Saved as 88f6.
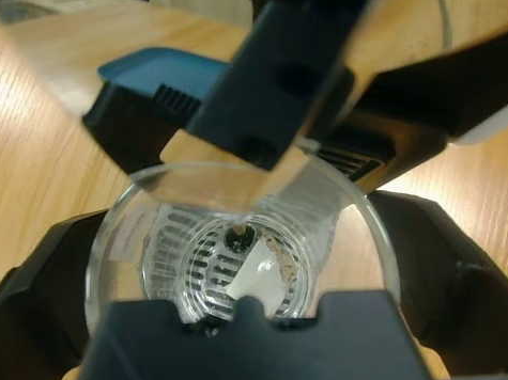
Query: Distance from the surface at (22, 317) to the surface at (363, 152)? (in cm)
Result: roughly 8.9 centimetres
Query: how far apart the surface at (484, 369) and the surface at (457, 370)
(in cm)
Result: Best guess: 0.9 centimetres.
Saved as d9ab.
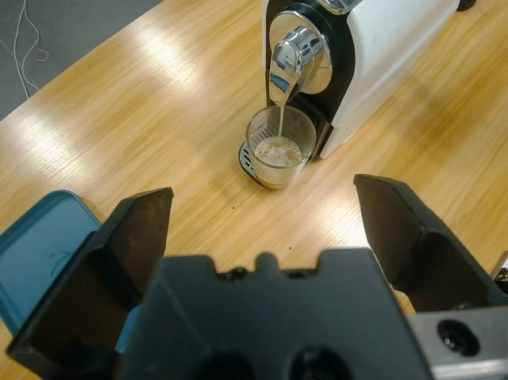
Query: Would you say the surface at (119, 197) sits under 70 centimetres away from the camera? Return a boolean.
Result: True
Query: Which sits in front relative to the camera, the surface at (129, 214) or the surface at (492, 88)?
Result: The surface at (129, 214) is nearer.
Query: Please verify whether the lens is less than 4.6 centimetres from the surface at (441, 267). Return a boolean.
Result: False
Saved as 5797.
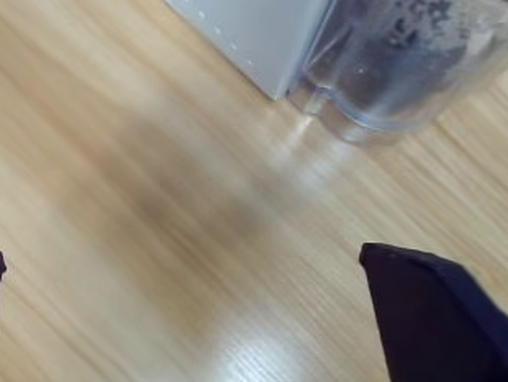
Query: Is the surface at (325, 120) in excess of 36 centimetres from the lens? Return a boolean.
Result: False
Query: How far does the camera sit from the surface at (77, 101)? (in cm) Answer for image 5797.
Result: Maybe 27.6 centimetres.
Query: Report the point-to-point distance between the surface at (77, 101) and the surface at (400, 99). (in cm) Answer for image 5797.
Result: The distance is about 16.9 centimetres.
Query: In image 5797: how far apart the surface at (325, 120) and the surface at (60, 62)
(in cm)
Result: Best guess: 15.3 centimetres.
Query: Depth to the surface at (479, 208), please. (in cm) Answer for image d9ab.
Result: It's 33.6 centimetres away.
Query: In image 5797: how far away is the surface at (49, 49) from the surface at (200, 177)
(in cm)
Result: Close to 11.4 centimetres.
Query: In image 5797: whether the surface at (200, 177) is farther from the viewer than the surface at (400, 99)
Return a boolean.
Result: True
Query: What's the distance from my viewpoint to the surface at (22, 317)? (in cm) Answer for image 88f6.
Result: 6.8 centimetres, roughly.
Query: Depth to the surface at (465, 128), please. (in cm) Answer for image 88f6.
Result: 6.8 centimetres.
